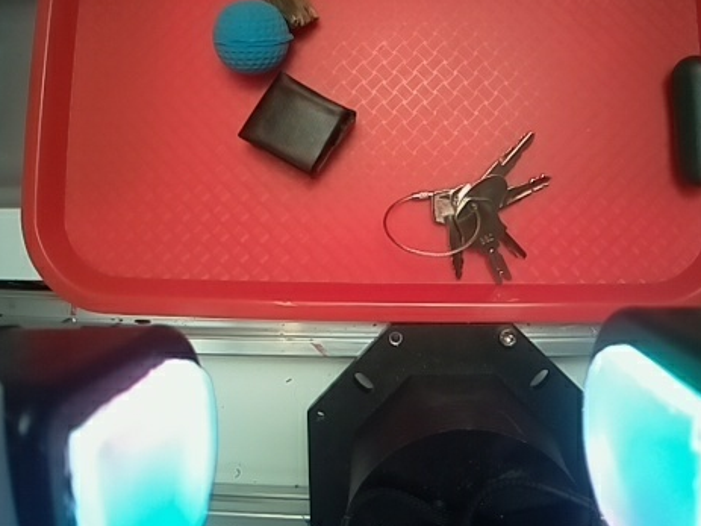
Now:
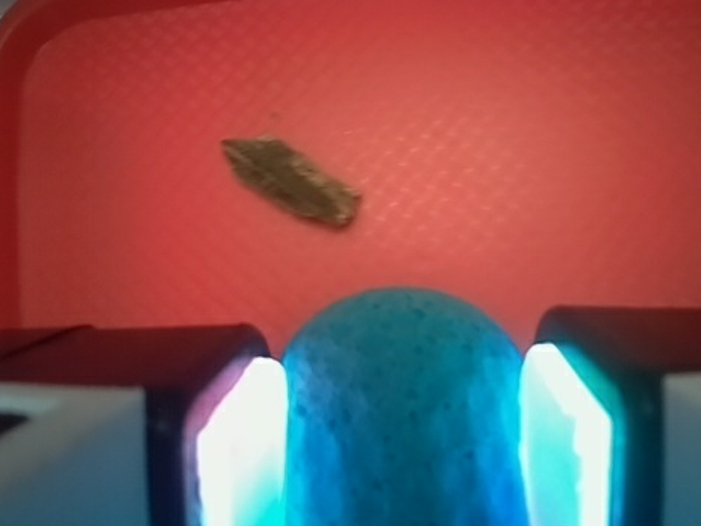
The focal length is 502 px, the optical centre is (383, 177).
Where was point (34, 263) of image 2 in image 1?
[84, 32]
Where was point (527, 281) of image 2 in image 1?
[459, 74]
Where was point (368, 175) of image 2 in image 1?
out of view
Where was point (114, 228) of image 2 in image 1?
[150, 10]
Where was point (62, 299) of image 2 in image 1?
[104, 59]
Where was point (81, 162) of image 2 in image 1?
out of view
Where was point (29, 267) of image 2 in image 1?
[80, 35]
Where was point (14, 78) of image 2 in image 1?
out of view
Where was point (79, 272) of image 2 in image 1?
[119, 40]
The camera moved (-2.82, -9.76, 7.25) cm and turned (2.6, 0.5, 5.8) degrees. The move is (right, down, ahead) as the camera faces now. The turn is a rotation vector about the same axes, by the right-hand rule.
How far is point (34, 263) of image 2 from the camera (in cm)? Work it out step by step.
Same point in image 1: (84, 32)
Lens distortion: too large to triangulate
Depth ≈ 22.9 cm
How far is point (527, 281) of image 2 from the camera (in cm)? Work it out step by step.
Same point in image 1: (459, 74)
Lens distortion: small
With the camera's turn undone = (459, 74) rotated by (-2.6, -0.5, -5.8) degrees = (444, 91)
Disparity in y = 91 − 281 = -190 px
Pixels from centre = 91 − 177 = -86 px
Depth = (focal length × move down − pixels from centre × move ahead) ÷ disparity = (502 × (-9.76) − (-86) × 7.25) ÷ (-190) = (-4899.52 − (-623.5)) ÷ (-190) = -4276.02 ÷ (-190) = 22.5 cm
